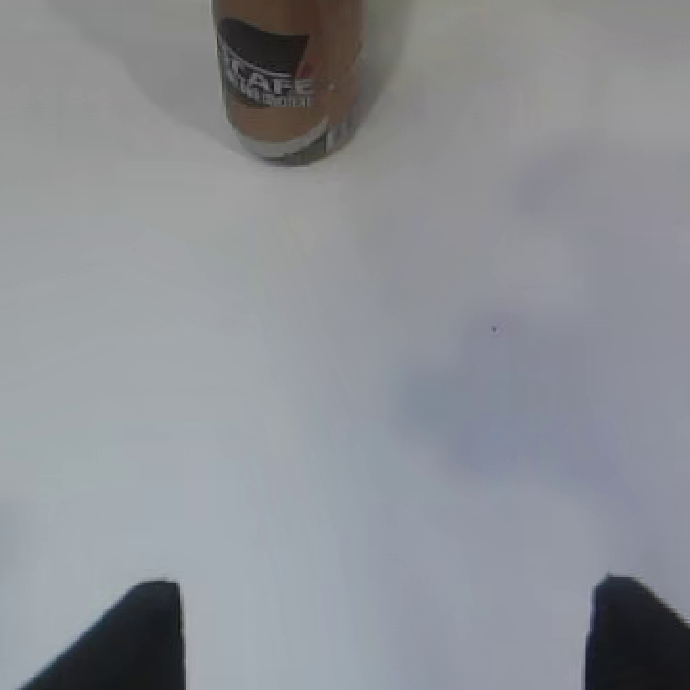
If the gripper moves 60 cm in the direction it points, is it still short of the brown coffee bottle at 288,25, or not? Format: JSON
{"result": false}

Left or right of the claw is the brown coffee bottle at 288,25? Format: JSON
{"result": "left"}

